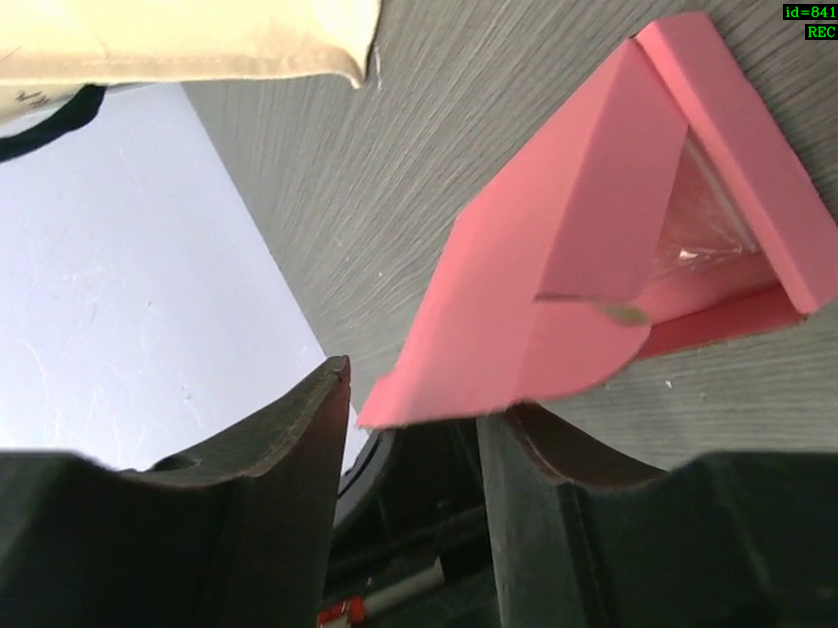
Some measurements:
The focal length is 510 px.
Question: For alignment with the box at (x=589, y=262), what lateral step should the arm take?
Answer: 3.9 cm to the right.

